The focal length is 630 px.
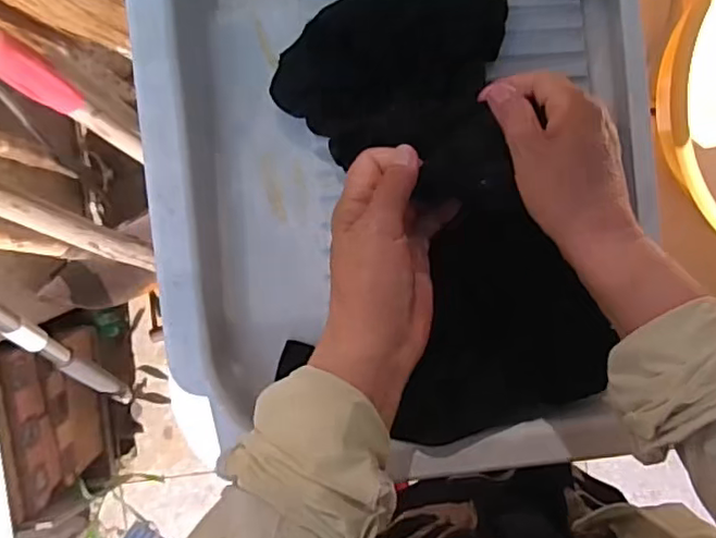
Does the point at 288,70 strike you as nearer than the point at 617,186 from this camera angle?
No

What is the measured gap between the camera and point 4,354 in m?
0.971

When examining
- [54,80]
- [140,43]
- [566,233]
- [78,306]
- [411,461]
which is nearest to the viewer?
[566,233]

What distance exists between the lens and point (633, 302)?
299 millimetres

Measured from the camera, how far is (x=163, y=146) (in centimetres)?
41.2

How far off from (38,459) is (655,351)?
3.319 feet

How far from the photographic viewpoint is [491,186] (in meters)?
0.406

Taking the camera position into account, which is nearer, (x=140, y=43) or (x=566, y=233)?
(x=566, y=233)

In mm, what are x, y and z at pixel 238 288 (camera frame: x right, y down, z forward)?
(-84, 12, 468)

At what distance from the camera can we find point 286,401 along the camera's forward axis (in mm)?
321

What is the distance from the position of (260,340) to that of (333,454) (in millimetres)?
183

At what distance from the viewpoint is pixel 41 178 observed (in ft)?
3.557

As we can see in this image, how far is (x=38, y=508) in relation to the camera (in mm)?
1027

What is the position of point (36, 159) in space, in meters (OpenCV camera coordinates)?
(-0.488, -0.171, 1.014)

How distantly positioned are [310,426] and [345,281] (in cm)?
7.6

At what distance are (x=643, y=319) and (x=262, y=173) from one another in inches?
11.25

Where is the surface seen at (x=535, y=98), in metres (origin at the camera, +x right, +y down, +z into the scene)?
(0.107, -0.102, 0.360)

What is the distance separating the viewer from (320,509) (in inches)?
11.68

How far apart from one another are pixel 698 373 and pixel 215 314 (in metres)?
0.317

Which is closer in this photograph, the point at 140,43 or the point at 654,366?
the point at 654,366

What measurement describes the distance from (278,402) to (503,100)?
0.694 ft

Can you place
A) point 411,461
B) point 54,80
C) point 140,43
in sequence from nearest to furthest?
point 140,43 < point 411,461 < point 54,80

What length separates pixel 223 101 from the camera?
18.20 inches
